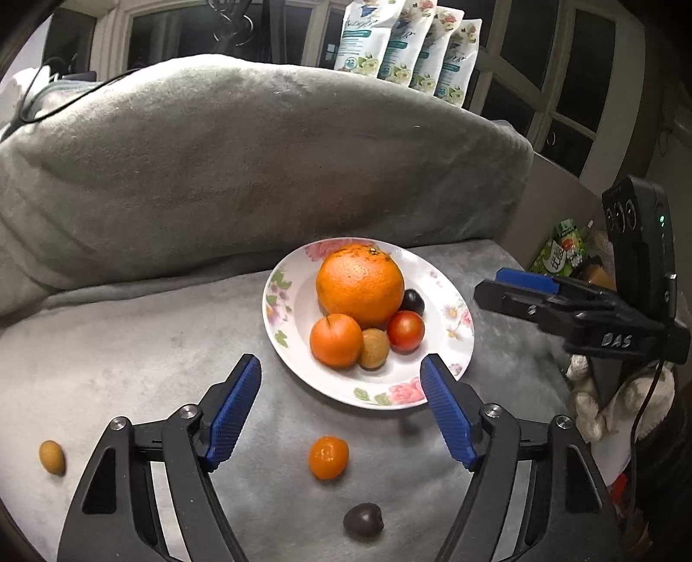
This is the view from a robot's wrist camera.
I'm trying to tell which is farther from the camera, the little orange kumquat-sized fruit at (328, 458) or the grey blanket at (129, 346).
the grey blanket
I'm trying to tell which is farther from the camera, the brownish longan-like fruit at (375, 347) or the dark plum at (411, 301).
the dark plum
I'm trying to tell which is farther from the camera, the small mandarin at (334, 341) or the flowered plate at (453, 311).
the flowered plate
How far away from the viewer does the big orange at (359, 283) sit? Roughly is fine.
8 inches
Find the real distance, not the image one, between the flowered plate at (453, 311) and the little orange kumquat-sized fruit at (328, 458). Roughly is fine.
7 inches
